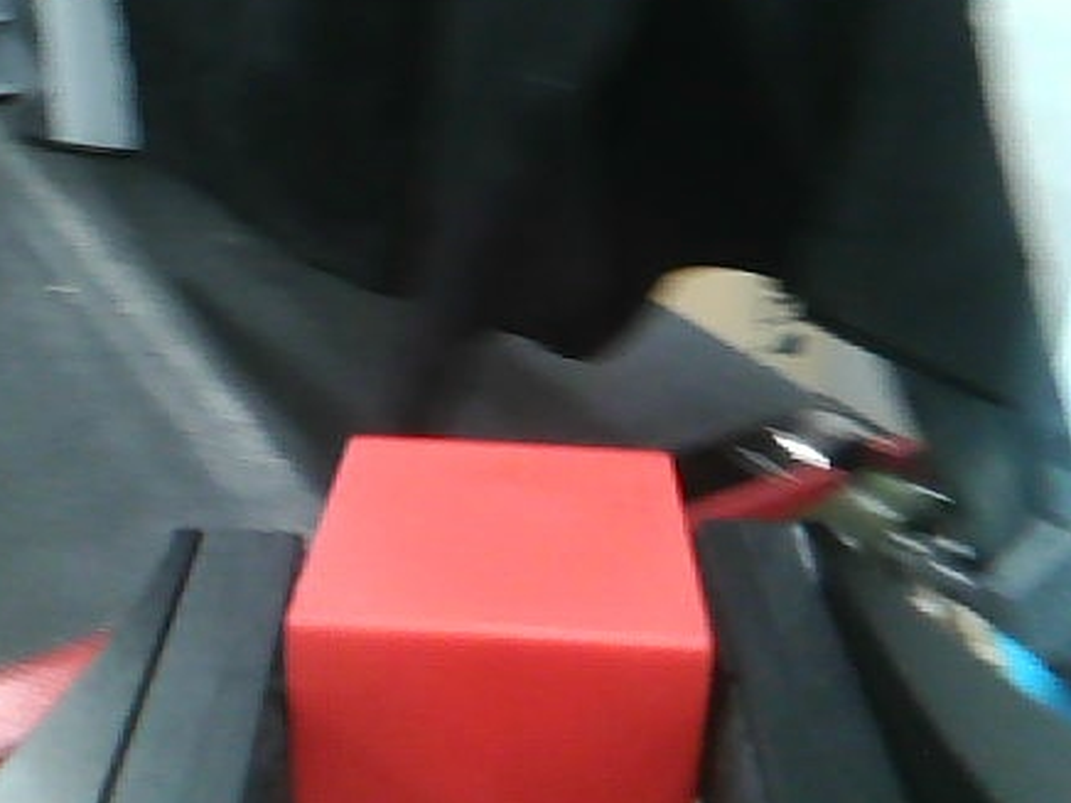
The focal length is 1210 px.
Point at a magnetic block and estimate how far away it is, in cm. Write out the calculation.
Location: (502, 647)
Edges: (288, 672), (708, 672)
Span in the image = 708 - 288 = 420 px
Physical span ≈ 3.0 cm
Depth = focal length · physical span / span in the image = 1210 · 3.0 / 420 = 8.6 cm
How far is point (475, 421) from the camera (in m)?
0.672
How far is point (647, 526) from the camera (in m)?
0.102
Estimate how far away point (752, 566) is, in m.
0.097
